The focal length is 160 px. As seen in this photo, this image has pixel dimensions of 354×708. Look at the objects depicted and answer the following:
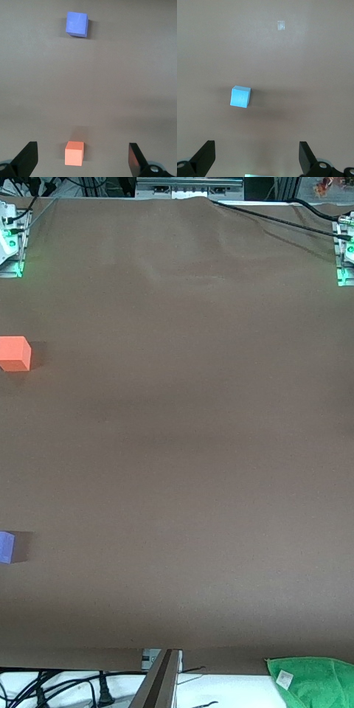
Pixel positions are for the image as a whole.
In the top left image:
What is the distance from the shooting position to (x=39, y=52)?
0.552 m

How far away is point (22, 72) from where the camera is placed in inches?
22.40

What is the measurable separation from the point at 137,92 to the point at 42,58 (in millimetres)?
359

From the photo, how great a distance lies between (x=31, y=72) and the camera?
56.7cm

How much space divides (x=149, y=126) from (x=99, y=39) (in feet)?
1.193

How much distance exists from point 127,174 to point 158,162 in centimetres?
13.3

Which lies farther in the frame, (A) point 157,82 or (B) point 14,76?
(B) point 14,76

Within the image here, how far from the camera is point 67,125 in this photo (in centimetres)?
59.1

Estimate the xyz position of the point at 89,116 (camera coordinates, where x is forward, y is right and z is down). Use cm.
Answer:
(57.8, 0.4, 10.4)

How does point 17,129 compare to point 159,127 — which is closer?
point 159,127

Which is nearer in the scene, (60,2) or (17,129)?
(60,2)

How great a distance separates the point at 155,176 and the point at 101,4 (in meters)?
0.531

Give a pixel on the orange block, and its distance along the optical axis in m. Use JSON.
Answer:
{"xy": [81, 150], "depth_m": 0.548}

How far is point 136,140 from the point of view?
579 mm

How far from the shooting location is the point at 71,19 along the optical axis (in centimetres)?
47.1

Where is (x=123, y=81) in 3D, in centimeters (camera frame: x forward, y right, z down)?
(54.6, 12.6, -2.5)

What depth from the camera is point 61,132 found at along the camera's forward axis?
0.598 meters

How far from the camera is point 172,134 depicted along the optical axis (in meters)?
0.563
